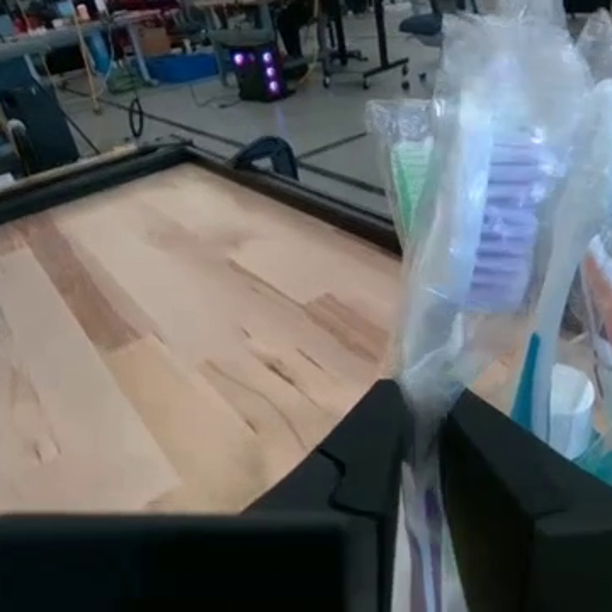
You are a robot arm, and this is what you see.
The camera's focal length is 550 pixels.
Q1. Sideways distance, fingertips to the wrapped purple-bristled toothbrush at (502, 189)? Reply in plain English.
A1. The side offset from the fingertips to the wrapped purple-bristled toothbrush at (502, 189) works out to 19mm to the right.

Q2. From the tips of the fingers, how far forward along the approach axis is the wrapped purple-bristled toothbrush at (502, 189)? Reply in plain English.
A2. Along the gripper's pointing direction, the wrapped purple-bristled toothbrush at (502, 189) lies ahead of the fingertips by 24mm.

Q3. Give the vertical distance between the gripper's pointing direction and the wrapped purple-bristled toothbrush at (502, 189) in the hand-mounted camera view. Reply in plain English.
A3. The gripper's vertical error to the wrapped purple-bristled toothbrush at (502, 189), expressed in its own frame, is 38mm up.

